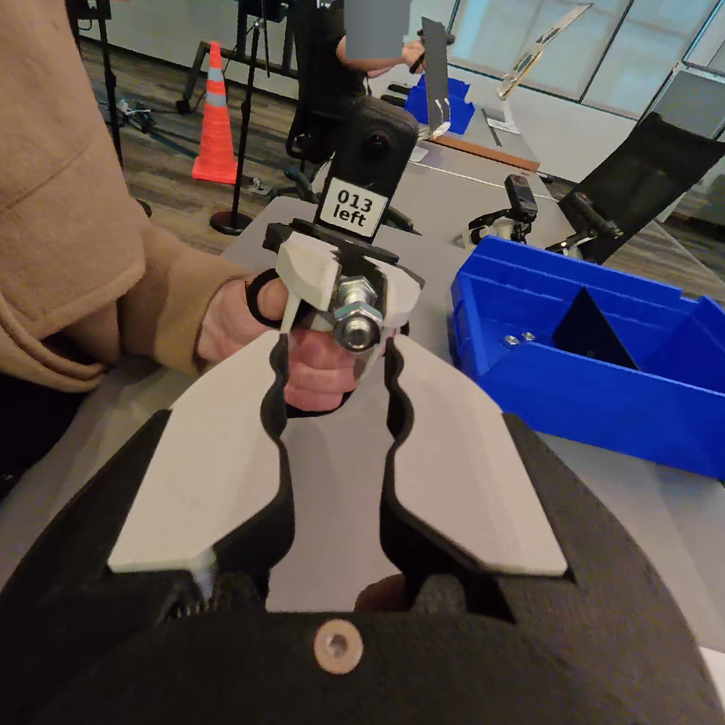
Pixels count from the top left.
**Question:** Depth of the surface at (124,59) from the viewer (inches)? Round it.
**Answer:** 162 in.

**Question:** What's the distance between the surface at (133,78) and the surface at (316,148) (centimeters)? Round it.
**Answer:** 297 cm.

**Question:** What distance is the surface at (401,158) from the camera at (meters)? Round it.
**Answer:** 0.25 m.

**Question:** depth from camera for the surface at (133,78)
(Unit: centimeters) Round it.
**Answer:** 376 cm.

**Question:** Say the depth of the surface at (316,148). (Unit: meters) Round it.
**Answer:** 2.16 m.

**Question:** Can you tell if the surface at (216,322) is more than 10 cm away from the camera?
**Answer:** Yep.

